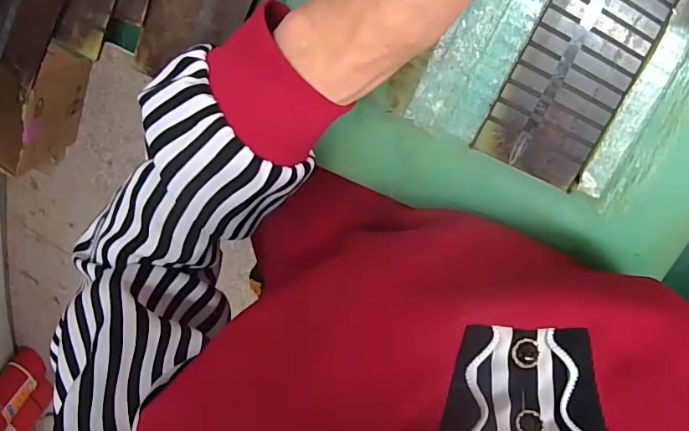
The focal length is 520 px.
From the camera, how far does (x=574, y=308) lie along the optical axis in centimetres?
20.5

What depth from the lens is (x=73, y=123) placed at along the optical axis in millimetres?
1119

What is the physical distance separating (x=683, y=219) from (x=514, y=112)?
0.143m

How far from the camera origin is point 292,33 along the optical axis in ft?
0.718

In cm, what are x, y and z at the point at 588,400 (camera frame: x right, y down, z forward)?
(9.7, 8.1, 18.9)

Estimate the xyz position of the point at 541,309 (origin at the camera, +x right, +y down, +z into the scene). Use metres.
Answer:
(0.081, 0.041, 0.204)

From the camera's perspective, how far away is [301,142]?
243 mm

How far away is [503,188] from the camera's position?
29.5 centimetres

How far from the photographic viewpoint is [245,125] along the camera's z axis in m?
0.228

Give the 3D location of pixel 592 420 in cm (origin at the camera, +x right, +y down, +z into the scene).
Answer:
(9.6, 8.8, 18.3)

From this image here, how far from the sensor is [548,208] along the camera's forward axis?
296 millimetres

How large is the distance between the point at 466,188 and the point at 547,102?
70mm

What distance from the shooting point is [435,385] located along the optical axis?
186mm

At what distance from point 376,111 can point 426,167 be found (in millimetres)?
44

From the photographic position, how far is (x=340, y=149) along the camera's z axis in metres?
0.301
